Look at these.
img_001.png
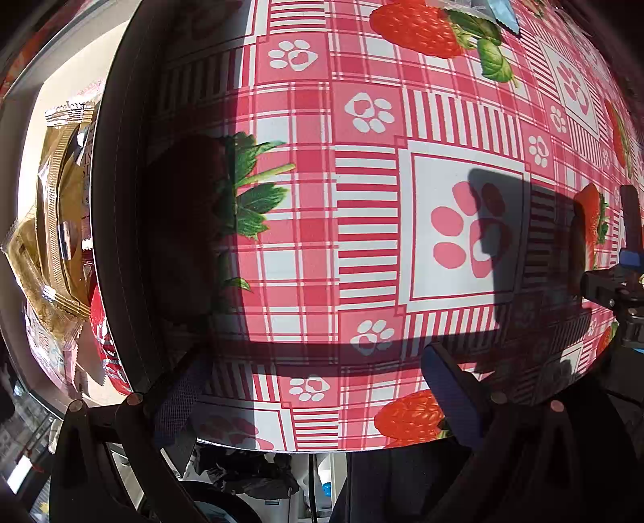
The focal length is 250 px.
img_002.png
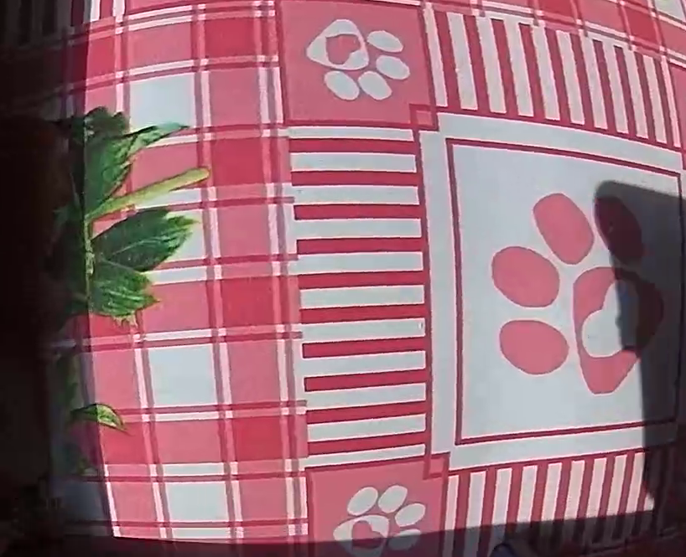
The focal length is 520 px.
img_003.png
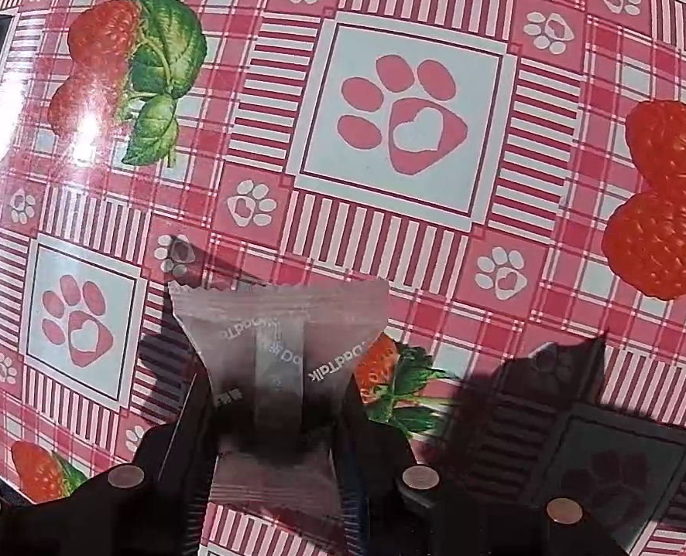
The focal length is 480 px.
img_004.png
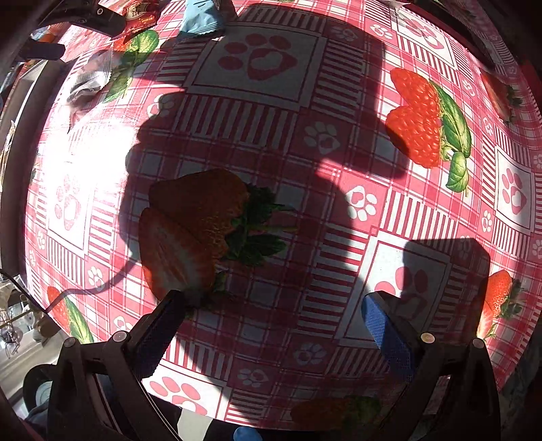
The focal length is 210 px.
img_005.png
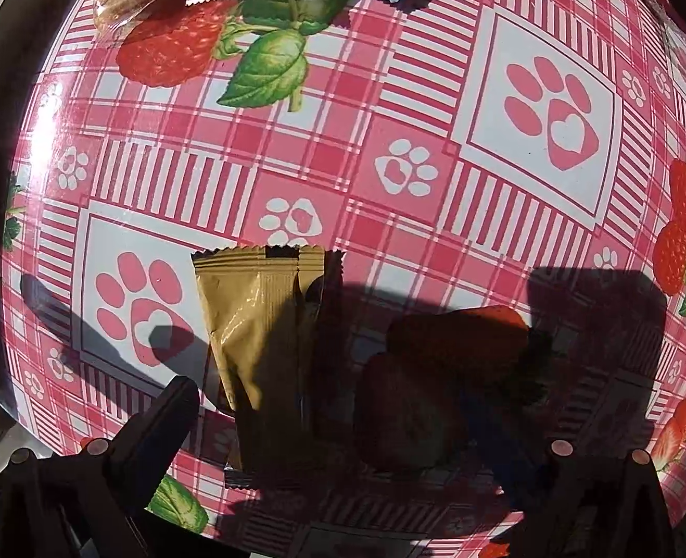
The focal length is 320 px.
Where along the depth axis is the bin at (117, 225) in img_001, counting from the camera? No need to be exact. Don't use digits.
sixty-nine millimetres
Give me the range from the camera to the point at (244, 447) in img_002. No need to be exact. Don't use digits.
ninety-two millimetres
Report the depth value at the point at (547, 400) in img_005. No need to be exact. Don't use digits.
one hundred twenty-three millimetres
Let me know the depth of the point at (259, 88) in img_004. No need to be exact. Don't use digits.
one hundred thirty-six millimetres
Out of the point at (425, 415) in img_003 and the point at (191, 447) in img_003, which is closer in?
the point at (191, 447) in img_003
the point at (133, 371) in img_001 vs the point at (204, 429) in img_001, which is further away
the point at (204, 429) in img_001
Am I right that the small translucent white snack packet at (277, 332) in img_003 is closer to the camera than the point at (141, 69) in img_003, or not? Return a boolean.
true
